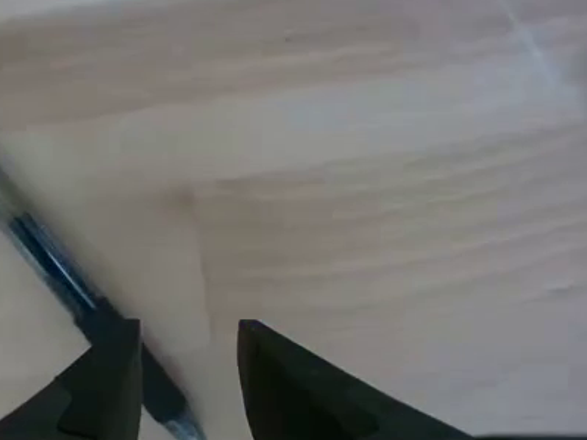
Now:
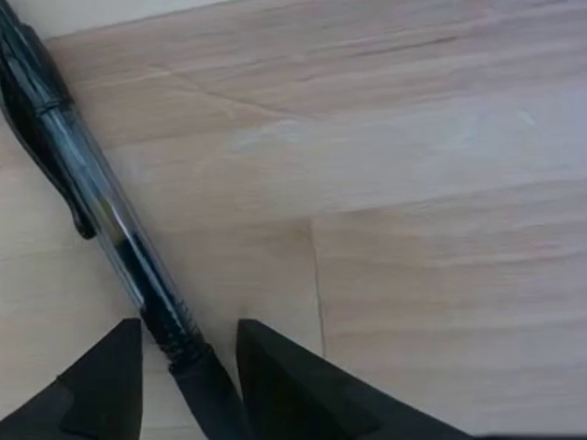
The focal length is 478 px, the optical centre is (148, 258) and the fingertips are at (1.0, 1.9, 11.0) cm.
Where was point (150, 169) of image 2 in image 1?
[39, 150]
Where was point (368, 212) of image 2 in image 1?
[243, 180]
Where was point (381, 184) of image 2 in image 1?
[249, 158]
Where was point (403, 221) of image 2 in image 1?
[274, 187]
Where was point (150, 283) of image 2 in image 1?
[49, 258]
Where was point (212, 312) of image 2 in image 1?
[108, 270]
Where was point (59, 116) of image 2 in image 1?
out of view
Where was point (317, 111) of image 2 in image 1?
[189, 96]
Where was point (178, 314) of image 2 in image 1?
[78, 281]
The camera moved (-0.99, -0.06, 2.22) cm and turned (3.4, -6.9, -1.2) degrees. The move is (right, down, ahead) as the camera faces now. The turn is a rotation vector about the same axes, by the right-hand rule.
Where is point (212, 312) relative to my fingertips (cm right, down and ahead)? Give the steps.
In image 1: (108, 270)
Lens distortion: small
Corrected for the turn = (108, 270) rotated by (-3.4, 6.9, 1.2) degrees = (165, 298)
Parallax in x = 165 - 212 = -47 px
Pixels from centre = 165 - 148 = 17 px
Depth = (focal length * move right - pixels from centre * move ahead) / parallax = (478 * (-0.99) - 17 * 2.22) / (-47) = (-473.22 - 37.74) / (-47) = -510.96 / (-47) = 10.9 cm
Right of the camera = (x - centre x) * depth / focal length = (212 - 148) * 10.9 / 478 = 1.5 cm
Down from the camera = (y - centre y) * depth / focal length = (312 - 258) * 10.9 / 478 = 1.2 cm
Offset = (right, down, depth) - fingertips = (1.5, 1.2, 10.9) - (1.0, 1.9, 11.0) = (0.5, -0.7, -0.1) cm
Would the fingertips close on that exact spot? yes
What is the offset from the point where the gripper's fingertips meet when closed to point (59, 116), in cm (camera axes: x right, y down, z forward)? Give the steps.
In image 1: out of view, so can't triangulate
Estimated depth ≈ 10.1 cm
Right of the camera = (x - centre x) * depth / focal length = (59 - 148) * 10.1 / 478 = -1.9 cm
Down from the camera = (y - centre y) * depth / focal length = (116 - 258) * 10.1 / 478 = -3.0 cm
Offset = (right, down, depth) - fingertips = (-1.9, -3.0, 10.1) - (1.0, 1.9, 11.0) = (-2.9, -4.9, -0.9) cm
Would the fingertips close on that exact spot? no
